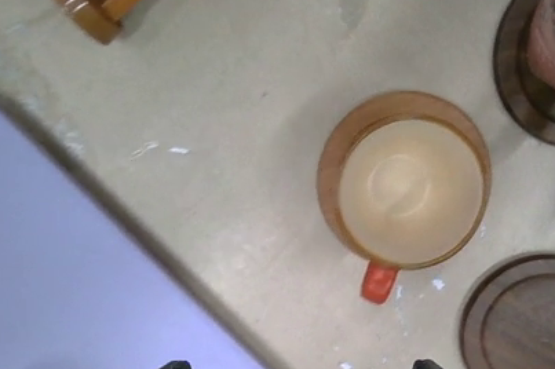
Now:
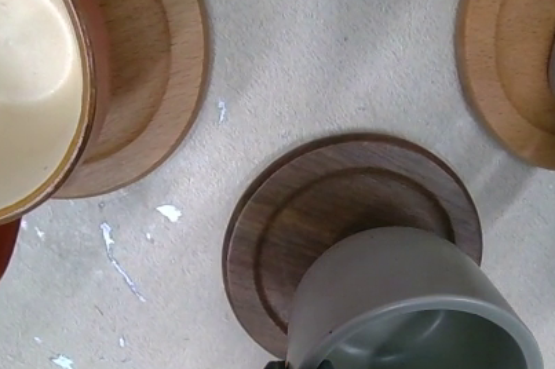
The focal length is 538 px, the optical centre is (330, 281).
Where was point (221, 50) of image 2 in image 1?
[491, 201]
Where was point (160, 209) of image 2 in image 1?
[433, 281]
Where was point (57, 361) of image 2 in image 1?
[342, 365]
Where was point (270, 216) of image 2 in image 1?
[498, 294]
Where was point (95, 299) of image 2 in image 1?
[379, 329]
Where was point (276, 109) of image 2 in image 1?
[512, 235]
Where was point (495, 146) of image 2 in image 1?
out of view
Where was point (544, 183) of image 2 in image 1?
out of view
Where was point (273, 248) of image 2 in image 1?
[495, 314]
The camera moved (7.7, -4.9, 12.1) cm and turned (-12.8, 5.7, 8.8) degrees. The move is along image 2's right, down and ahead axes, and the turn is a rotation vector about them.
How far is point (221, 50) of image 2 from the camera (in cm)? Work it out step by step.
Match in image 1: (491, 201)
Lens distortion: small
With the camera's turn undone = (491, 201) rotated by (12.8, -5.7, -8.8) degrees = (419, 54)
Parallax in x = 419 − 221 = 198 px
Pixels from centre = 419 − 330 = 89 px
Depth = (focal length × move right − pixels from centre × move ahead) / parallax = (538 × 7.7 − 89 × 12.1) / 198 = (4142.6 − 1076.9) / 198 = 3065.7 / 198 = 15.5 cm
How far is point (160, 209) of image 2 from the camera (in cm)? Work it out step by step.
Match in image 1: (433, 281)
Lens distortion: small
With the camera's turn undone = (433, 281) rotated by (12.8, -5.7, -8.8) degrees = (370, 148)
Parallax in x = 370 − 160 = 210 px
Pixels from centre = 370 − 330 = 40 px
Depth = (focal length × move right − pixels from centre × move ahead) / parallax = (538 × 7.7 − 40 × 12.1) / 210 = (4142.6 − 484) / 210 = 3658.6 / 210 = 17.4 cm
